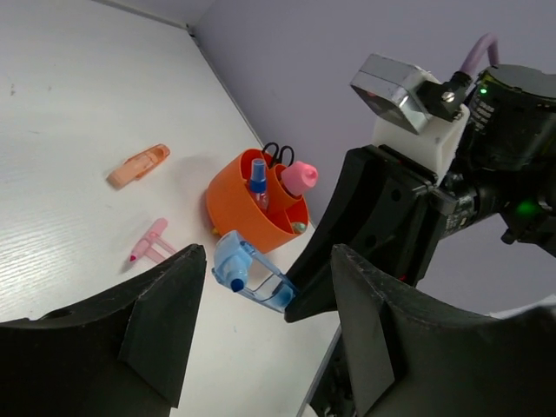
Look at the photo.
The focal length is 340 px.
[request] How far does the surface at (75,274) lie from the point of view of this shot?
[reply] About 31.7cm from the camera.
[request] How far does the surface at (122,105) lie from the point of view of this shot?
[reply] About 48.0cm from the camera.
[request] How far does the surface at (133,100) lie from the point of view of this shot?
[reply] About 50.4cm from the camera.
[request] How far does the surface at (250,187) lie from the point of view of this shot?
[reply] About 43.9cm from the camera.
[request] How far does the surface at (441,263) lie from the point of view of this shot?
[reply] About 71.8cm from the camera.
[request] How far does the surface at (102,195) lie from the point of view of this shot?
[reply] About 38.4cm from the camera.
